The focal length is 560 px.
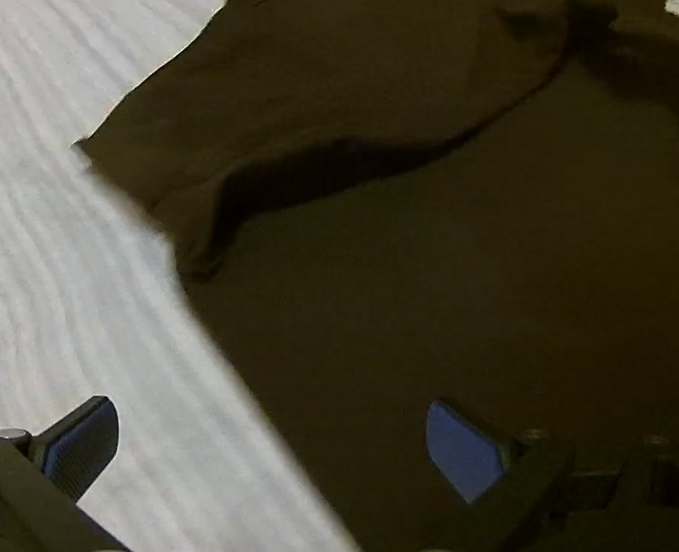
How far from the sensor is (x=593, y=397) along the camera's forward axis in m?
0.268

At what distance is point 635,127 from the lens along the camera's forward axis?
0.340 meters

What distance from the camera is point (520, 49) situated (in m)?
0.375

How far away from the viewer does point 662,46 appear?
36.5cm

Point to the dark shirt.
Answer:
[547,256]

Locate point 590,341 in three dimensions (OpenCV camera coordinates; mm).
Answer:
(137, 35, 282)

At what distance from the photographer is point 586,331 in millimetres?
284

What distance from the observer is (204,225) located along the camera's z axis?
13.06 inches

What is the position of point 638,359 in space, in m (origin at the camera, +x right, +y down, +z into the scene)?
(0.165, 0.044, 0.273)

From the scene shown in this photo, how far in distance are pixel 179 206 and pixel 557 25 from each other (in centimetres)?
31.1

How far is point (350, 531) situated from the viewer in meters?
0.251

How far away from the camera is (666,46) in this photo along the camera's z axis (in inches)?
14.33
